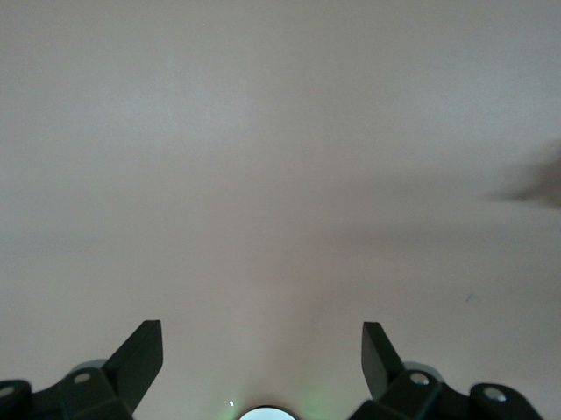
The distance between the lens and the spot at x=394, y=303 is 0.647m.
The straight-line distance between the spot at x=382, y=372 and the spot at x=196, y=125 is 0.548m.
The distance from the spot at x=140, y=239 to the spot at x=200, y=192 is 0.149m.
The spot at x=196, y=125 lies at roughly 0.589m from the camera.
